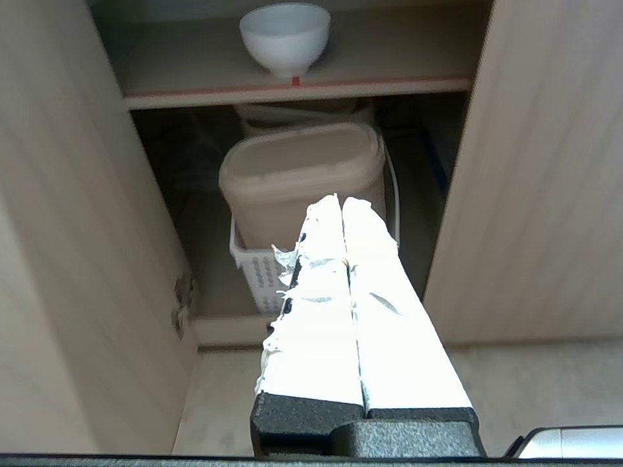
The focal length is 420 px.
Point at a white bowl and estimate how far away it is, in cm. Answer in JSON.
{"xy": [300, 36], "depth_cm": 49.4}
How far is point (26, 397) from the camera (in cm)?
36.9
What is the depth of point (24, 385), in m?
0.367
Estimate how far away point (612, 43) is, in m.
0.373
